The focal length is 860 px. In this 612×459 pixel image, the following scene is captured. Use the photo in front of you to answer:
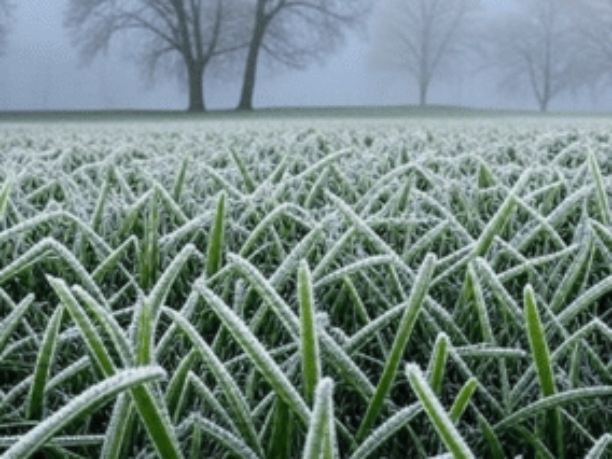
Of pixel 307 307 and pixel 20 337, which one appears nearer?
pixel 307 307

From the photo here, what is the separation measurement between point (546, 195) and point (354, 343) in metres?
0.79

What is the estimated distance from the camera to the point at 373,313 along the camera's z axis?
3.05 feet

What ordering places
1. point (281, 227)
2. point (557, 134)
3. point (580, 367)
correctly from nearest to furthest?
point (580, 367)
point (281, 227)
point (557, 134)

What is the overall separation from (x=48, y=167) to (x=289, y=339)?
139 cm

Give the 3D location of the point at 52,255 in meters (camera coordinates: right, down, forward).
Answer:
(-0.32, 0.03, 1.12)

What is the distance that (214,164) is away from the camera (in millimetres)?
2304

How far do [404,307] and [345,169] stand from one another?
131 centimetres

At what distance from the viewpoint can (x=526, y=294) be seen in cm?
60

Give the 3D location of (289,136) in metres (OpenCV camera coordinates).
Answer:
(-0.07, -0.39, 3.67)

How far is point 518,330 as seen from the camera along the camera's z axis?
83cm

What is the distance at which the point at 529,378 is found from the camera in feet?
2.20

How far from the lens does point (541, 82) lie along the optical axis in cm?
4345

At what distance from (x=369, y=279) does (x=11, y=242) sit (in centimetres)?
56

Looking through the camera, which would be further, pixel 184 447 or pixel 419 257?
pixel 419 257

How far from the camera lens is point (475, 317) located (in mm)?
856

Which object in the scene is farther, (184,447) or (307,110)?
(307,110)

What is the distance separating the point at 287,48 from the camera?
2896cm

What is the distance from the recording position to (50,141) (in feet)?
13.4

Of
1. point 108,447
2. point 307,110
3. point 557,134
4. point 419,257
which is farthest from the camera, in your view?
point 307,110

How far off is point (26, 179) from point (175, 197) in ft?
1.67

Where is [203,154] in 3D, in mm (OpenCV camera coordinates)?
(-319, -236, 2725)

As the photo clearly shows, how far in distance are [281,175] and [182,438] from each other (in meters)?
1.21
